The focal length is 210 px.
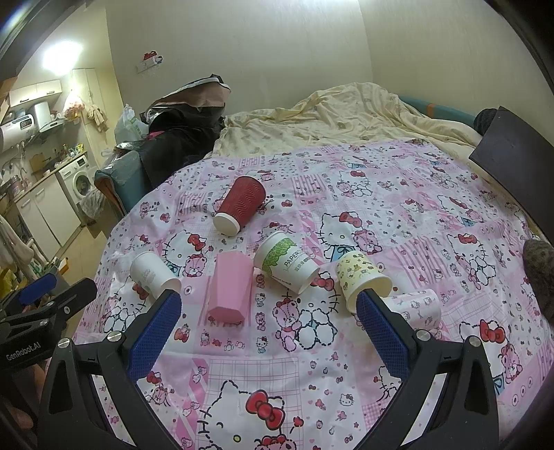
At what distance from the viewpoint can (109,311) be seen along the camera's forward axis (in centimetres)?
29.3

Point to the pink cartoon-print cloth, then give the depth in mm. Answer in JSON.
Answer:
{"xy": [398, 208], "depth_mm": 414}

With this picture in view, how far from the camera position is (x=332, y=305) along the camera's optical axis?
0.944 ft

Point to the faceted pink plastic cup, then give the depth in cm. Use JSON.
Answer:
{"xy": [229, 290], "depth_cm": 28.1}

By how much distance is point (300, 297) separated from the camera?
1.026 feet

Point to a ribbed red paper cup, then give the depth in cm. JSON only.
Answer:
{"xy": [240, 205], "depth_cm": 44.7}

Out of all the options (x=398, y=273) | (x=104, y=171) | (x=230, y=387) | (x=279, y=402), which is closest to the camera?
(x=279, y=402)

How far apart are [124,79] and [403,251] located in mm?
2070

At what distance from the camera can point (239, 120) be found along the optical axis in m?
1.378

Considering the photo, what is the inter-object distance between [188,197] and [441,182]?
753 mm

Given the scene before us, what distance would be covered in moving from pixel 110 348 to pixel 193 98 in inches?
51.44

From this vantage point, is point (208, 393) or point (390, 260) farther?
point (390, 260)

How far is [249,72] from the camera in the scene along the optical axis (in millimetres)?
1265

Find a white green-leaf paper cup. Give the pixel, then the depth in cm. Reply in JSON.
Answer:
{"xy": [286, 266], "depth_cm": 29.5}

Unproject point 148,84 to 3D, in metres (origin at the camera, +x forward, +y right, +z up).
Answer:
(1.190, -0.942, 1.150)

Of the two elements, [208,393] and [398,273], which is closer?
[208,393]

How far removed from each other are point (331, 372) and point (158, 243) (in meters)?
0.423

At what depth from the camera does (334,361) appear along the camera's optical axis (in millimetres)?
220

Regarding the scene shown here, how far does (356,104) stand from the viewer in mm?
1169

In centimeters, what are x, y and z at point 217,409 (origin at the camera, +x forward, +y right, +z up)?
(18.1, -6.0, -21.3)

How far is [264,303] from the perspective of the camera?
0.306m
